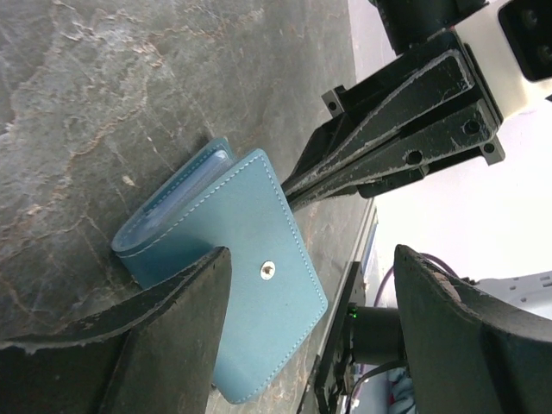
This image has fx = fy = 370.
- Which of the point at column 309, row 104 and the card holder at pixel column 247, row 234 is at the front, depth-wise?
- the card holder at pixel column 247, row 234
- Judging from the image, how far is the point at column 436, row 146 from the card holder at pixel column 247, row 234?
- ~10.8 centimeters
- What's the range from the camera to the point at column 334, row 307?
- ~39.5 centimeters
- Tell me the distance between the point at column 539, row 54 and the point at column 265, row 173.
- ~13.8 centimeters
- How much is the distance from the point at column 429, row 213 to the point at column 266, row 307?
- ~54.8 centimeters
